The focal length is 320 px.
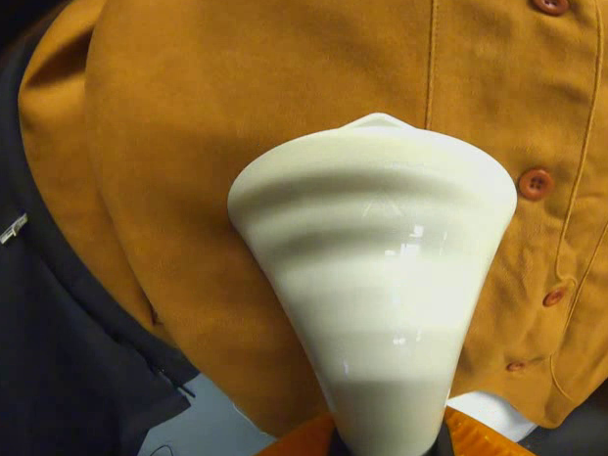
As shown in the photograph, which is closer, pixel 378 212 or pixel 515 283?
pixel 378 212

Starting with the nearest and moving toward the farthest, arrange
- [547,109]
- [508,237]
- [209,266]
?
1. [547,109]
2. [508,237]
3. [209,266]

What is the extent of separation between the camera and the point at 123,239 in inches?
5.16

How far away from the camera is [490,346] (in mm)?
136

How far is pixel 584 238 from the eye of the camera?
10.8 cm

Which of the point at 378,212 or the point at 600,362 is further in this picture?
the point at 600,362

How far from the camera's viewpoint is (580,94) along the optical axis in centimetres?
8.1

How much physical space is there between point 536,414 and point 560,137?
0.802ft

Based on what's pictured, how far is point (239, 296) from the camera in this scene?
5.48 inches

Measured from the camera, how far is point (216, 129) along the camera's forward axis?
0.357 feet

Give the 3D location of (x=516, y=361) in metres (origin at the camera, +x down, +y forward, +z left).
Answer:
(0.090, 0.144, -0.124)

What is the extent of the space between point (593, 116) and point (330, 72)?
10.5cm

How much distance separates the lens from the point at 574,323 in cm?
12.9

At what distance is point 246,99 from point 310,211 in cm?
5.2

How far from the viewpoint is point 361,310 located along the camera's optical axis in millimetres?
92

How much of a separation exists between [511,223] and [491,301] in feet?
0.15

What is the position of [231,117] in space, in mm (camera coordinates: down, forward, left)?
(-45, 106, 28)

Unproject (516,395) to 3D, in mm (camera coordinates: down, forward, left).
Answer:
(137, 162, -147)

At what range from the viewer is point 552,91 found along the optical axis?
0.08 meters

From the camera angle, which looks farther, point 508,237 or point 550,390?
point 550,390

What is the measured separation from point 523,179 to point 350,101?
74 millimetres

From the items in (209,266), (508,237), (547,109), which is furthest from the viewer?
(209,266)
